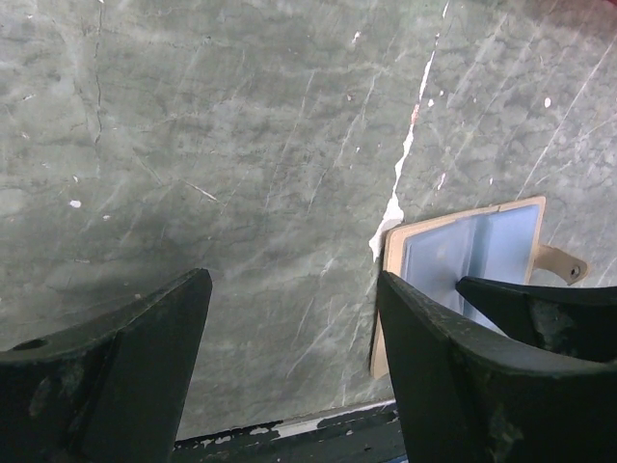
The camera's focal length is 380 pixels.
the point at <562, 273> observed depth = 12.0 in
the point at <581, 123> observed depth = 11.2 in
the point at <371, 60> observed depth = 7.0 in
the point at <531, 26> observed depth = 8.8 in
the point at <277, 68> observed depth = 6.1 in
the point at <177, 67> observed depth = 5.4 in
